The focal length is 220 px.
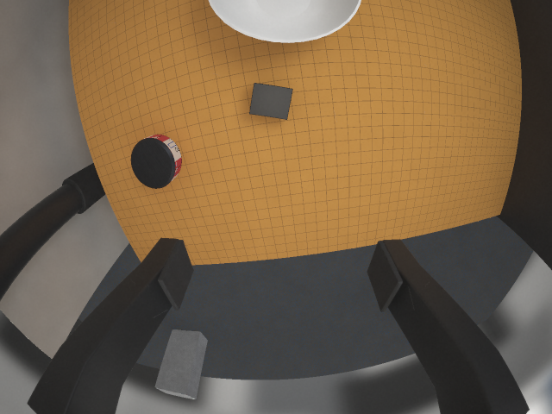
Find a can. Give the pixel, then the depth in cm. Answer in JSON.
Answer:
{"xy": [156, 160], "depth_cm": 29.1}

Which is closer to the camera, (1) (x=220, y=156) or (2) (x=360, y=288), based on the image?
(1) (x=220, y=156)

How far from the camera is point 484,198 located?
358 millimetres

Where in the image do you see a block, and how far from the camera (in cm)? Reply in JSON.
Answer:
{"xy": [271, 101], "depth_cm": 26.4}

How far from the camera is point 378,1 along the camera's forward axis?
19.6 cm

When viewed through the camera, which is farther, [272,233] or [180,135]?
[272,233]

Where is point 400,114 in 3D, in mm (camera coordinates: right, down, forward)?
(200, -149, 287)

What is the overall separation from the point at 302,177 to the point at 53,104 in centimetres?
61.3

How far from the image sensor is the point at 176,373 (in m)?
1.765

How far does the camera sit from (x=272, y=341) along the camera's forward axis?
2.358m

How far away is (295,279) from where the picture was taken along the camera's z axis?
177.0 cm

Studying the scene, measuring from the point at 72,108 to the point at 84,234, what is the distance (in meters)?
0.335

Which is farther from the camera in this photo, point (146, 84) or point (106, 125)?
point (106, 125)

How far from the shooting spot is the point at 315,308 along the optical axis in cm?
199.0

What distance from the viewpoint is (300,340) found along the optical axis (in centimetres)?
235.2

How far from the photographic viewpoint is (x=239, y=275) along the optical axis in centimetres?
174.7

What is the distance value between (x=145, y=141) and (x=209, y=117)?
105mm

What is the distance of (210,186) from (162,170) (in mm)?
86

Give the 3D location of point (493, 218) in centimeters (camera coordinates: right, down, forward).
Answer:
(234.1, 12.5, 149.2)
